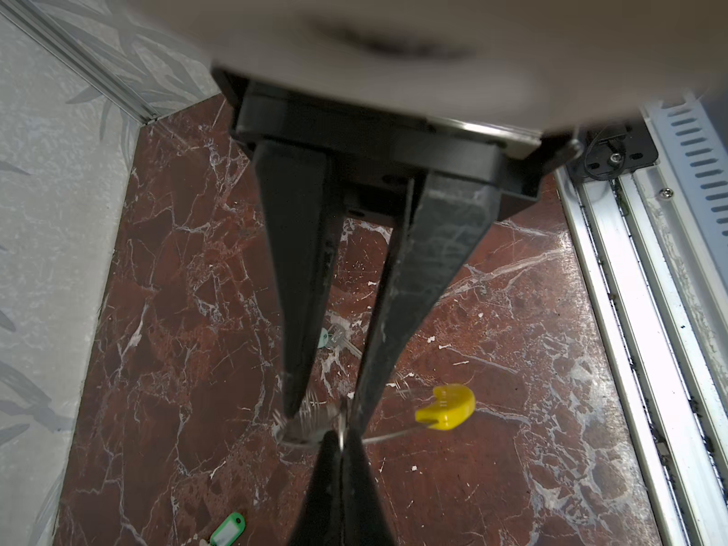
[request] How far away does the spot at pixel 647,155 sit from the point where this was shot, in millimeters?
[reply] 313 millimeters
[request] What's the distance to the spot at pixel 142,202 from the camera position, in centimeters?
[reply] 56 centimeters
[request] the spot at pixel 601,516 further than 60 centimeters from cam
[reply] nope
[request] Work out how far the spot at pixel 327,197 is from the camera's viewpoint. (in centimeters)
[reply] 8 centimeters
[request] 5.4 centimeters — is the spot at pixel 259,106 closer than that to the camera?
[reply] nope
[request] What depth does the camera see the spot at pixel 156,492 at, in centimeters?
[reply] 38 centimeters
